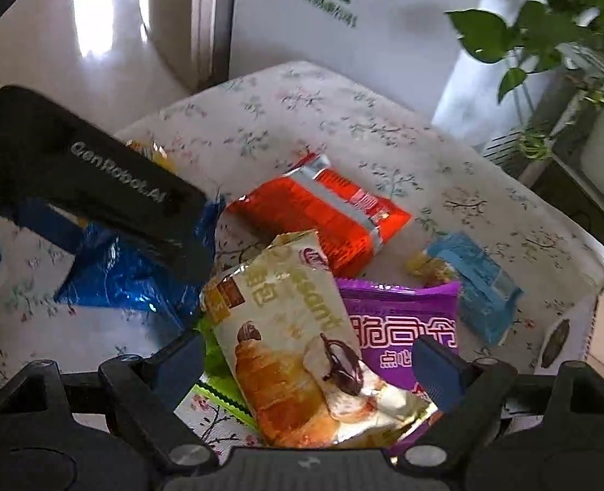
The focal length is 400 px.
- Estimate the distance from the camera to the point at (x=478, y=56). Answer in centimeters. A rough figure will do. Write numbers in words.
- twenty-seven centimetres
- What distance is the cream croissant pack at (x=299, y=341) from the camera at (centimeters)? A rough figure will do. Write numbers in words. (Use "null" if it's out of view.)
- sixteen centimetres
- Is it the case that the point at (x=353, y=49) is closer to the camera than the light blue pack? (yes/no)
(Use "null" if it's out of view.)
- no
